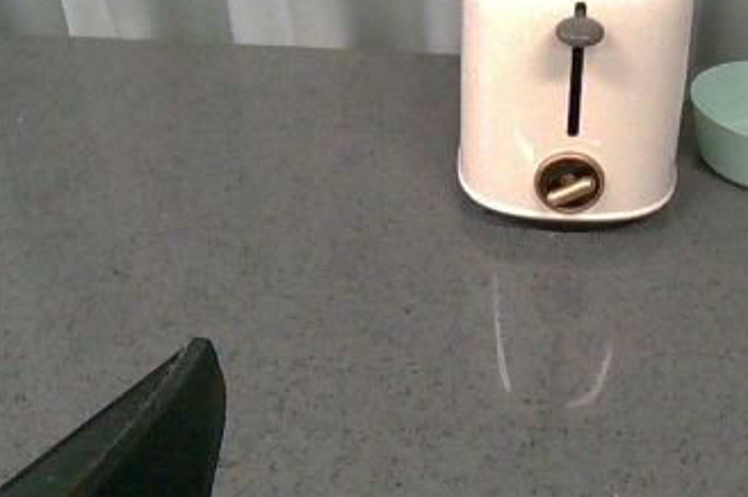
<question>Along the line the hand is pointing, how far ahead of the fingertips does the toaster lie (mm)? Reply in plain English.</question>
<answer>I'd say 364 millimeters.</answer>
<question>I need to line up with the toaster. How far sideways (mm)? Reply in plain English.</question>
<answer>About 32 millimeters right.</answer>
